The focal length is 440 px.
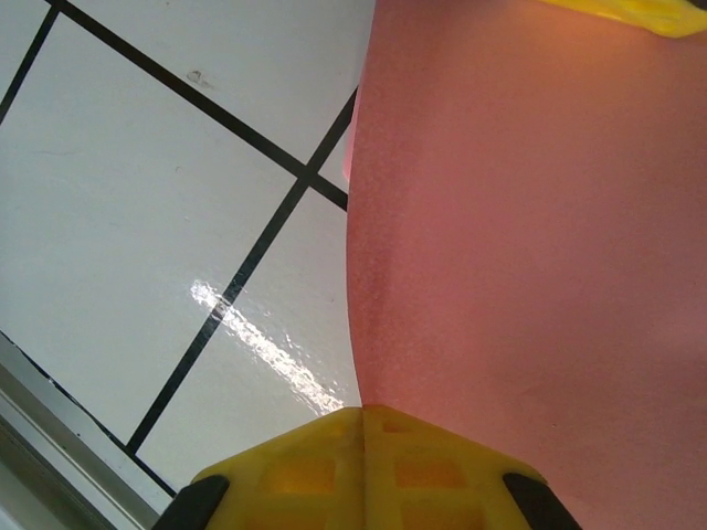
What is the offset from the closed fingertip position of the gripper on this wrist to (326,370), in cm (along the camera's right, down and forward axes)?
(-0.9, -0.7, 2.5)

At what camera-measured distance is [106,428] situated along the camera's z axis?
0.135 metres

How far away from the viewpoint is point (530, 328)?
10.2 cm

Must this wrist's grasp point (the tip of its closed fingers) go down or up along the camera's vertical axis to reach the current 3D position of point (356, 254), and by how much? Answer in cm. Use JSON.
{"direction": "up", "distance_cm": 3.8}

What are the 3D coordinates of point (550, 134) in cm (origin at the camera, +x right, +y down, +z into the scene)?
(4.5, -3.1, 9.9)

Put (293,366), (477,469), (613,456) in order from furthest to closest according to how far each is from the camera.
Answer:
(293,366) → (613,456) → (477,469)

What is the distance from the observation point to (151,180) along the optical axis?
0.129m

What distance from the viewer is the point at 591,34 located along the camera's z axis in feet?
0.319

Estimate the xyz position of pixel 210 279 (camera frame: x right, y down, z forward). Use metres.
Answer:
(-0.041, 0.003, 0.125)

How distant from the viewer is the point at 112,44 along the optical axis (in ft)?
0.431

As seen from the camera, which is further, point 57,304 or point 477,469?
point 57,304

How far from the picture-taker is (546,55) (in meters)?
0.099

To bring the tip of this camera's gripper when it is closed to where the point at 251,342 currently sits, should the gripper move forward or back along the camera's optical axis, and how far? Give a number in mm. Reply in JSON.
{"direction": "forward", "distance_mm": 29}

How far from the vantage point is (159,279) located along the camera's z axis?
129mm

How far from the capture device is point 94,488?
133mm

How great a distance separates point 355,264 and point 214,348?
4.9 cm

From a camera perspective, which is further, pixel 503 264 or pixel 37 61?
pixel 37 61

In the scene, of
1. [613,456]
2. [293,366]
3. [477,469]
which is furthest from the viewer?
[293,366]

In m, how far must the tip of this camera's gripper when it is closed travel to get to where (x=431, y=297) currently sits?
0.035

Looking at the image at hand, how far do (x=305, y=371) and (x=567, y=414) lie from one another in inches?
2.59

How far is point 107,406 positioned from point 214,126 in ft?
0.300

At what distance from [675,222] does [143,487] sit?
0.157m

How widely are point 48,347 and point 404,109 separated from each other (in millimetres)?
132

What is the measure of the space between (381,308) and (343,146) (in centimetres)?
4.4

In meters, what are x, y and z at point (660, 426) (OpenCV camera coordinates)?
(0.069, 0.035, 0.097)

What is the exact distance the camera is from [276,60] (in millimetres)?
119

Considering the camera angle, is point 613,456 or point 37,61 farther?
point 37,61
